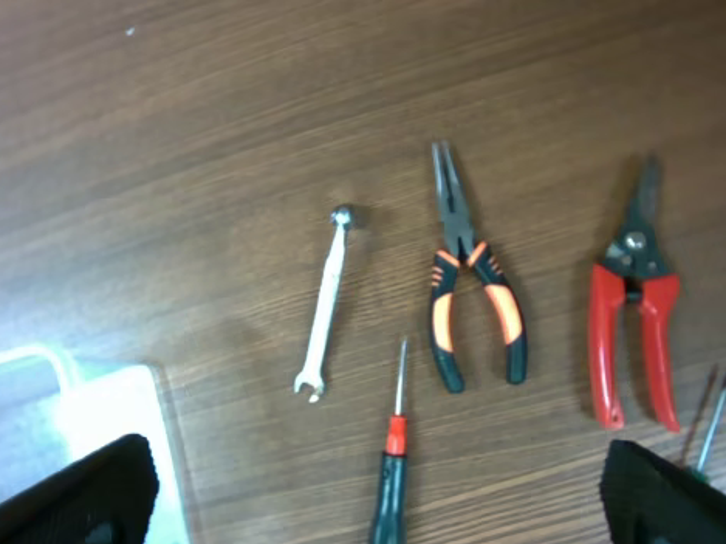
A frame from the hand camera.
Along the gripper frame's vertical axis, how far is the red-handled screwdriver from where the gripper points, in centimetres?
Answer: Just 19.6 cm down.
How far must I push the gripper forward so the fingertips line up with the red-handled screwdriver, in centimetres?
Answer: 13.7 cm.
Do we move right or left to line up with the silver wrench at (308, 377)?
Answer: Left, as far as I can tell.
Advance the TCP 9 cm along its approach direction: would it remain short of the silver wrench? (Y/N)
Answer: Y
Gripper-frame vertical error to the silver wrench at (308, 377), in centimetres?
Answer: It's 12.5 cm down.
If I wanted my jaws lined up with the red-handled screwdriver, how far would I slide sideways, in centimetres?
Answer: For the red-handled screwdriver: 0.5 cm to the right.
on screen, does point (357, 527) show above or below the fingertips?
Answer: In the picture, point (357, 527) is below the fingertips.
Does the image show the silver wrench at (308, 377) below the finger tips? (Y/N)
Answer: N.
